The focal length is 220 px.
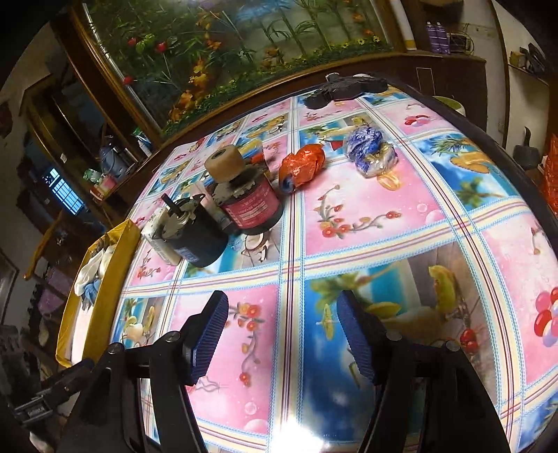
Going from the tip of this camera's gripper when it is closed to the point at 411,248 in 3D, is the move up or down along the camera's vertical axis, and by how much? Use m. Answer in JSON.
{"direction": "up", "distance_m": 0.031}

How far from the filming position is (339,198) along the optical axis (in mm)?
220

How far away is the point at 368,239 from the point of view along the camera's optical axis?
17.4 cm

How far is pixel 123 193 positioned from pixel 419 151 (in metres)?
2.095

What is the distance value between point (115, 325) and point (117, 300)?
0.182ft

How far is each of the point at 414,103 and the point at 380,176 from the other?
240mm

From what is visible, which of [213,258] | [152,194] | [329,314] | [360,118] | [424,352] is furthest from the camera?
[152,194]

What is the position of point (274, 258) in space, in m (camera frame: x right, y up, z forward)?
(-0.008, -0.016, 0.204)

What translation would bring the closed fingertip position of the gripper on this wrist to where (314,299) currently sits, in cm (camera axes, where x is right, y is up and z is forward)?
(2.2, -0.7, 3.2)

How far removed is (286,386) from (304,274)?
0.298 ft

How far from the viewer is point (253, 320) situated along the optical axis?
0.562 ft

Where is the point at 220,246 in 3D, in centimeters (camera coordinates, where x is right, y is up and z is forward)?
(-7.1, -0.5, 23.8)

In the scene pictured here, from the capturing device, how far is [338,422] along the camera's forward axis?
0.319 ft

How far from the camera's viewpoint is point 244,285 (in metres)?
0.199

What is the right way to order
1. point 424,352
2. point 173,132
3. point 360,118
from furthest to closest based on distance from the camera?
1. point 173,132
2. point 360,118
3. point 424,352

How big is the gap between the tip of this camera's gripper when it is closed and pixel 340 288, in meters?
0.050

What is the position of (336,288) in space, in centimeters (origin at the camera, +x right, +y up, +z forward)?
(3.9, -3.5, 15.9)

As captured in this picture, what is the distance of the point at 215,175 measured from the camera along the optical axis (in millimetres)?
188

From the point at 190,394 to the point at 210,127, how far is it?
1.518 m

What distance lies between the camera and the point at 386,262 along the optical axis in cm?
15.3

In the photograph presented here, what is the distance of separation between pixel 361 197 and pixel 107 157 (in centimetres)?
201.8

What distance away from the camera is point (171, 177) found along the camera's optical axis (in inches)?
22.67

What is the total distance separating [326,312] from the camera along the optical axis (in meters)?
0.151

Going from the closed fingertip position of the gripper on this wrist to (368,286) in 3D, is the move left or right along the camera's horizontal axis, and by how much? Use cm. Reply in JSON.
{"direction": "right", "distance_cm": 6.1}

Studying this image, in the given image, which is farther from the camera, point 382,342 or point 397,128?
point 397,128

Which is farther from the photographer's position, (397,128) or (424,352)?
(397,128)

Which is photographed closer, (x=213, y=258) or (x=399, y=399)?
(x=399, y=399)
